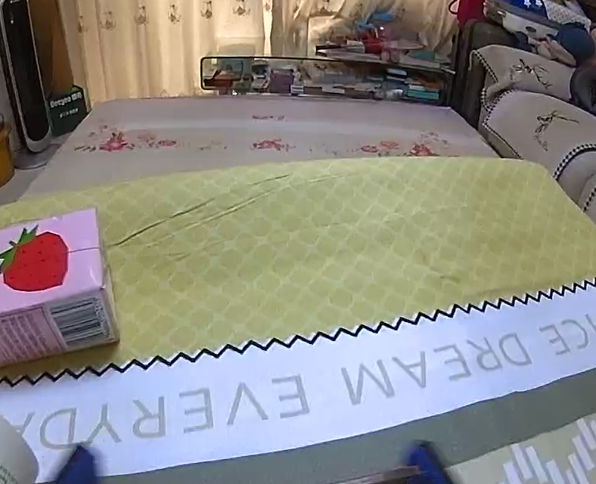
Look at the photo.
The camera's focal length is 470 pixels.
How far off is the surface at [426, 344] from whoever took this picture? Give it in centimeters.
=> 19
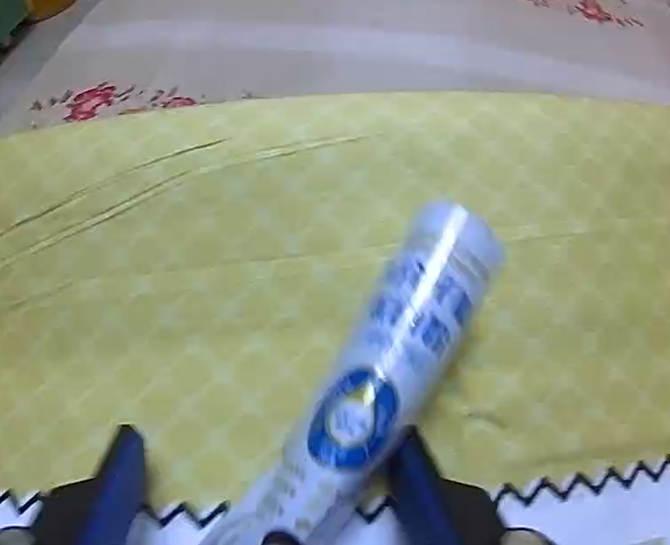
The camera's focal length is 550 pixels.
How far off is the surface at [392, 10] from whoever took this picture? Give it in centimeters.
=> 125
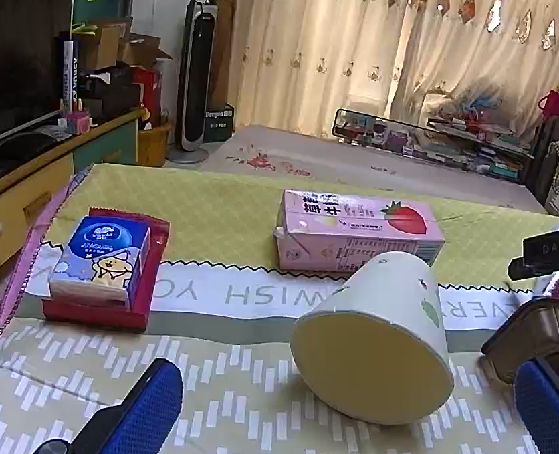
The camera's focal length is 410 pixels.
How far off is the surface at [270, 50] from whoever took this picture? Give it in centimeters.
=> 262
